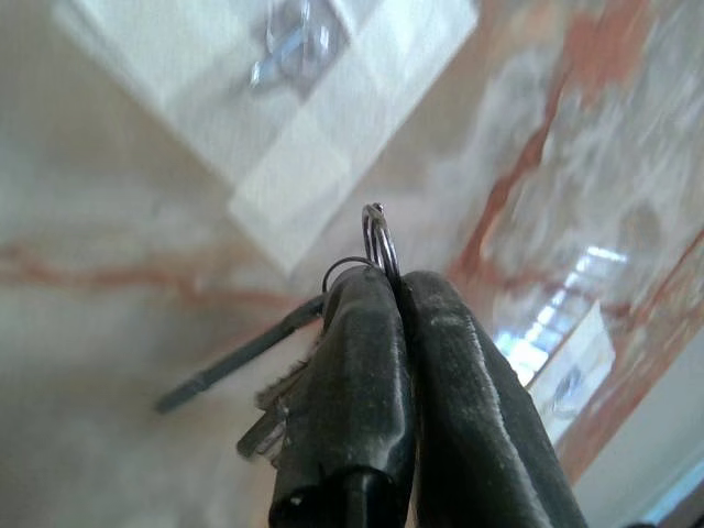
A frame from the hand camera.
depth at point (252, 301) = 151 mm
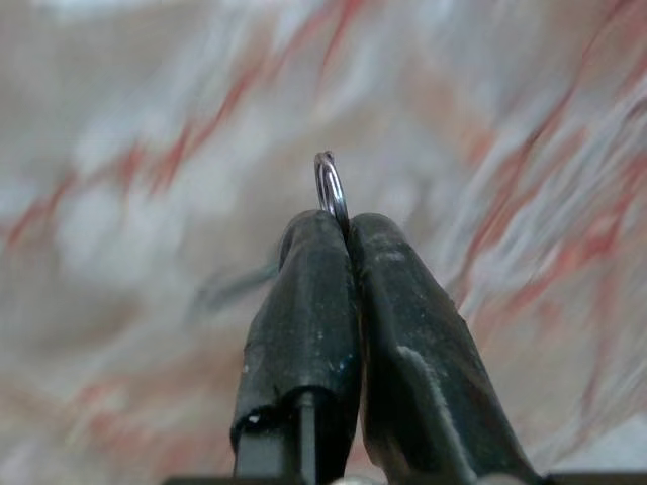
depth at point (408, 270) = 68 mm
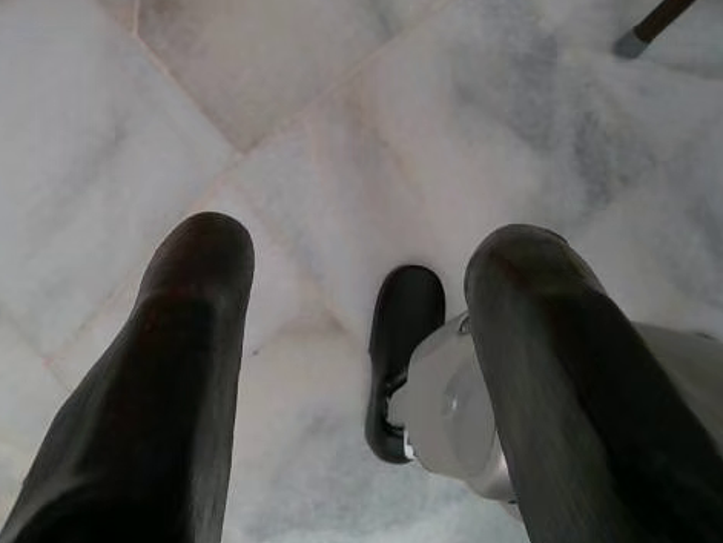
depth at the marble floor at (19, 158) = 625 mm
